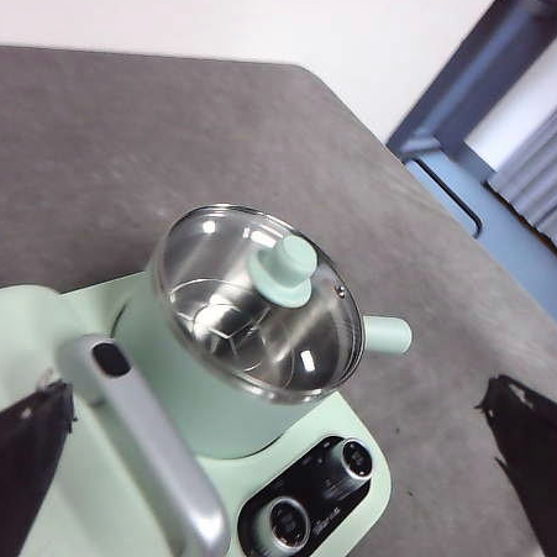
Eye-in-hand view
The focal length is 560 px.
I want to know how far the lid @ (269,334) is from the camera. Looks like 0.398 m.
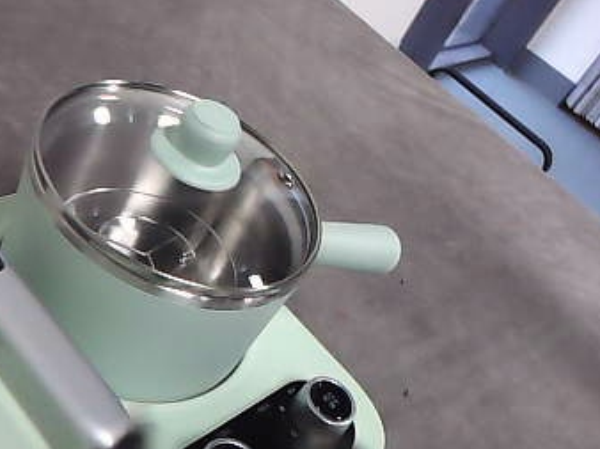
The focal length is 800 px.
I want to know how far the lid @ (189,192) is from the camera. Looks like 0.425 m.
